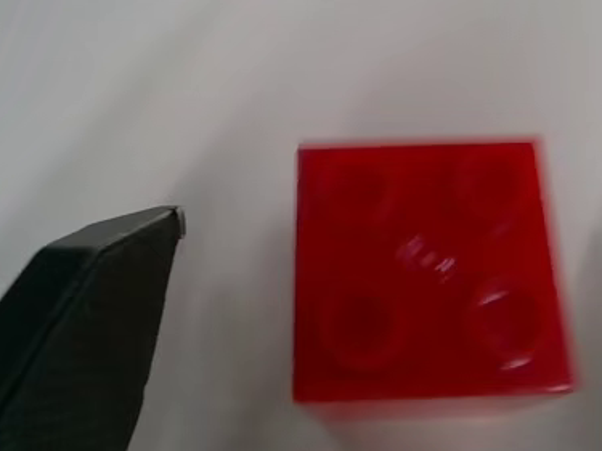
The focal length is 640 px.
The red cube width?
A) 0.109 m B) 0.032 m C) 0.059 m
B
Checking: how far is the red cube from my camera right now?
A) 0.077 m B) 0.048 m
A
